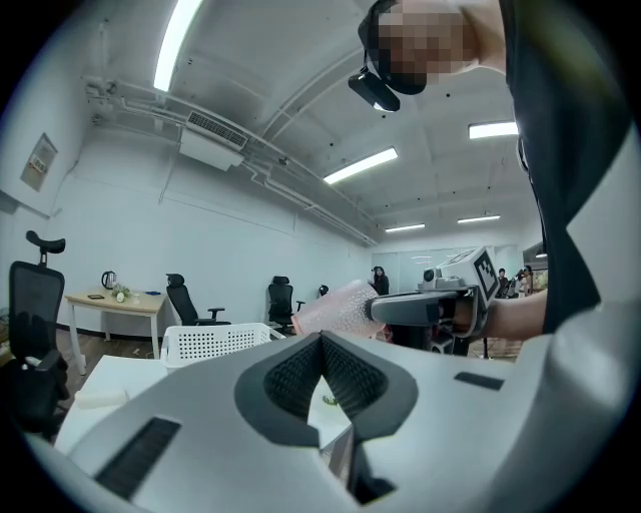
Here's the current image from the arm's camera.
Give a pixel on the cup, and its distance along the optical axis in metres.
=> column 336, row 310, 0.17 meters
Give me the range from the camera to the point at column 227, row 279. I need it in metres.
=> Roughly 2.37 meters.
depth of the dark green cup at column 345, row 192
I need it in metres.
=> No dark green cup in view, so I can't say.
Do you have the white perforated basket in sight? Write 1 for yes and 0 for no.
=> 1
